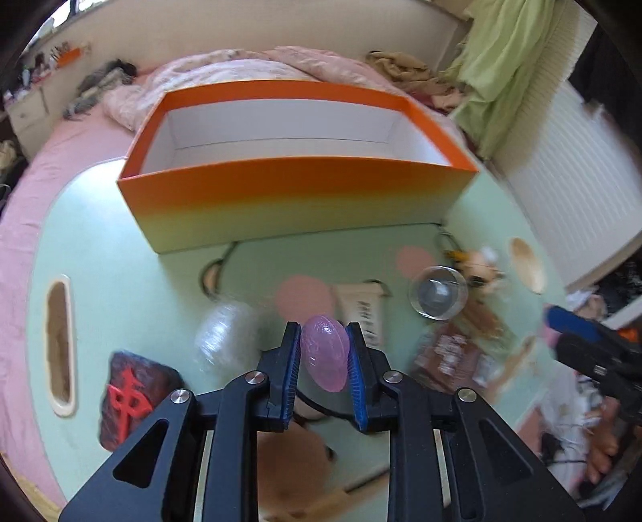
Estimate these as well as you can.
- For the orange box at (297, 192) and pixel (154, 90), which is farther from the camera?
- Pixel (154, 90)
